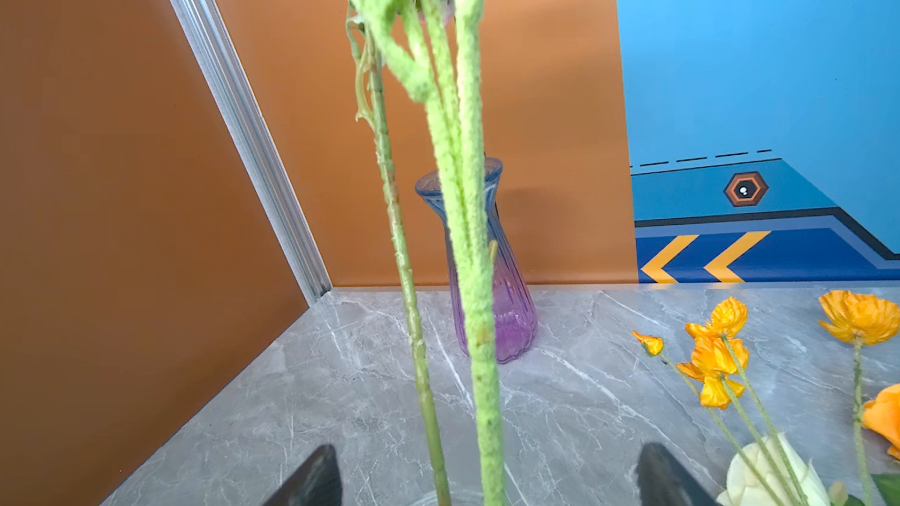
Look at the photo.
the cream bloom at pixel (761, 499) sideways distance from gripper (cm; count right as positive): +19.0
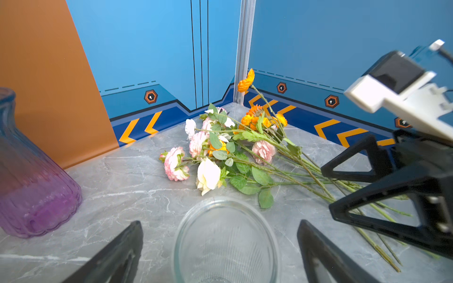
the purple-and-blue vase at pixel (32, 186) sideways distance from gripper (cm; positive means right): -30.1
